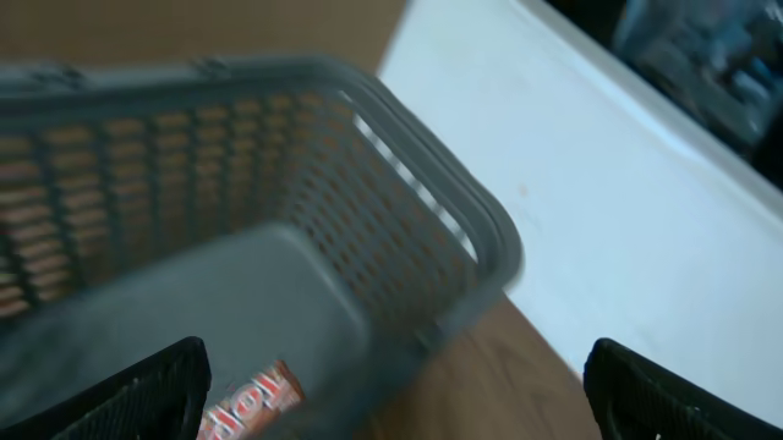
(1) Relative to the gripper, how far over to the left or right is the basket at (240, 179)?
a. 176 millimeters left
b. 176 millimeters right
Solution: a. 176 millimeters left
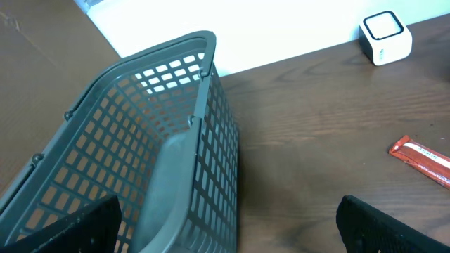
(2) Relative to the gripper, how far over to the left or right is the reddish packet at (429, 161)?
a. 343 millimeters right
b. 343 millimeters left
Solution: a. 343 millimeters right
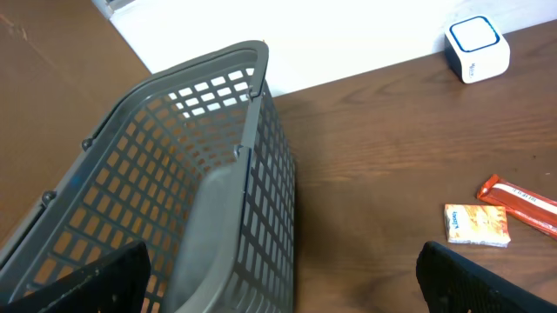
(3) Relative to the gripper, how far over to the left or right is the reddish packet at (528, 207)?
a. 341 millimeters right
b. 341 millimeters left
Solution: a. 341 millimeters right
